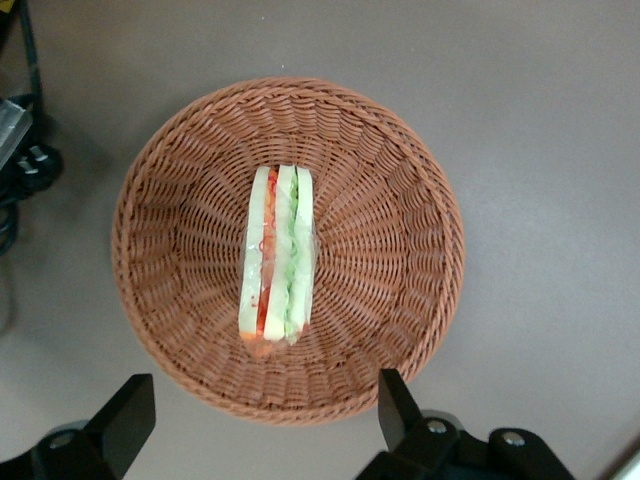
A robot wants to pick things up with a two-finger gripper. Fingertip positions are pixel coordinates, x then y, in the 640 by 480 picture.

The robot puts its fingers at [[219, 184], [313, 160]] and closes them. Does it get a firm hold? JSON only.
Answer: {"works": false, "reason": "slips"}

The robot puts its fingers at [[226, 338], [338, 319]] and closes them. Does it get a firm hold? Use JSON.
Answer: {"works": true}

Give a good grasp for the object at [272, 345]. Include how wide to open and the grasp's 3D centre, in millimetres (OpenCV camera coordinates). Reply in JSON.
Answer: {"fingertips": [[231, 332], [319, 275]], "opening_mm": 78, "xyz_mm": [-34, 42, 275]}

